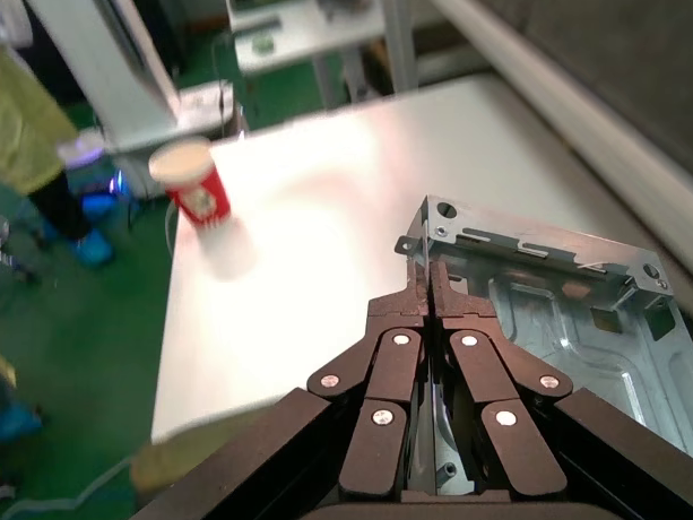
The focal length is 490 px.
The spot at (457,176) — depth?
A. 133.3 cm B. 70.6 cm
B
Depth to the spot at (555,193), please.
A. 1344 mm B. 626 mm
B
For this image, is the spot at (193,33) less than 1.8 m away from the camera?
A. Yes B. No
B
